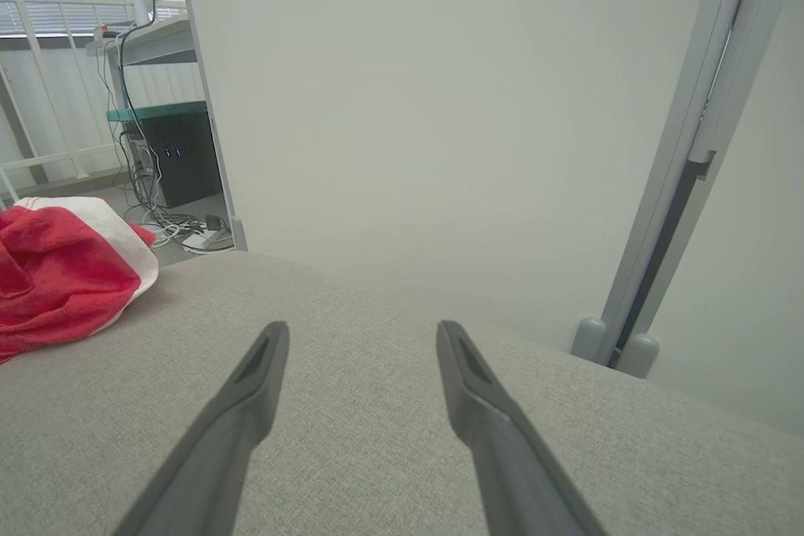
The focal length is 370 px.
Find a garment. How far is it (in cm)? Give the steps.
Position in the image: (55, 276)
Endpoints: (24, 198), (69, 342)
Apparent span = √((69 − 24)² + (342 − 198)²) = 151 px
True span ≈ 14.9 cm
Distance = focal length × true span / apparent span = 370 × 14.9 / 151 = 36.5 cm
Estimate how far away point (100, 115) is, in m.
2.57
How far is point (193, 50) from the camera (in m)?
1.26
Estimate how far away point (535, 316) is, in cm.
65.3
